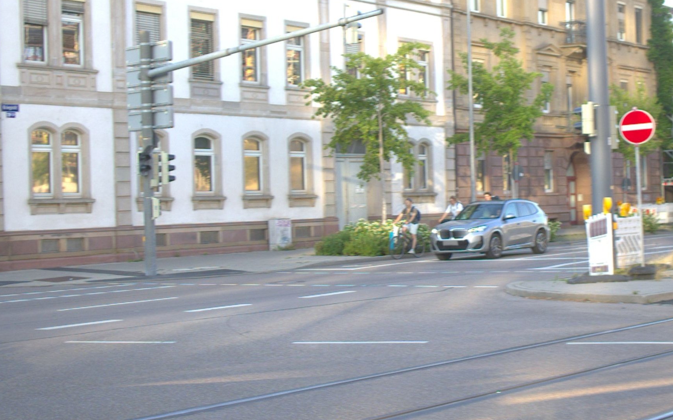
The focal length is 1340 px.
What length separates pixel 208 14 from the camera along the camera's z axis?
41.8 m

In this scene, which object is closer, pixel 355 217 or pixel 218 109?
pixel 218 109

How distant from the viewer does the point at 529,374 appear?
11328 mm

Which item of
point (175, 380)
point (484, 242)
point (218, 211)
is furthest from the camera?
point (218, 211)

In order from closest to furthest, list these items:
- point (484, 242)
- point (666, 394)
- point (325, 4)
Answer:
point (666, 394)
point (484, 242)
point (325, 4)

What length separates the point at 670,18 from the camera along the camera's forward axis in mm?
70266

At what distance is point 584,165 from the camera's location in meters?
63.8

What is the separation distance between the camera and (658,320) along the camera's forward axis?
52.3ft

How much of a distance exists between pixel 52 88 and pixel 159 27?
5.00 meters

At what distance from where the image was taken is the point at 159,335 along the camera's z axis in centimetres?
1617

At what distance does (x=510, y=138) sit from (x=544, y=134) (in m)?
2.05

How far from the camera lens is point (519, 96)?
159ft

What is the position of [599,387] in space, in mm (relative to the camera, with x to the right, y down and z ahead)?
(2048, 1374, 10421)

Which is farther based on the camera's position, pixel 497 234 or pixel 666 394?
pixel 497 234

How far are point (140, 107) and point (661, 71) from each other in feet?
126

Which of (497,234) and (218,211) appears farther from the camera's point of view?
(218,211)

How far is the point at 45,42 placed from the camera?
1730 inches

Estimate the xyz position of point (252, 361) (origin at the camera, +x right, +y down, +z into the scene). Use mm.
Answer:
(-815, 1468, 12996)

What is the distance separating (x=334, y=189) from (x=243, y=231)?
5.09 m

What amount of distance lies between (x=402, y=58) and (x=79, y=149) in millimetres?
11211

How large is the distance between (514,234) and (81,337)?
2218 centimetres

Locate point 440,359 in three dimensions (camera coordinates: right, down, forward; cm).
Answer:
(99, 142, 1275)

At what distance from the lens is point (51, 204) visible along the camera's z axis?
3629 centimetres
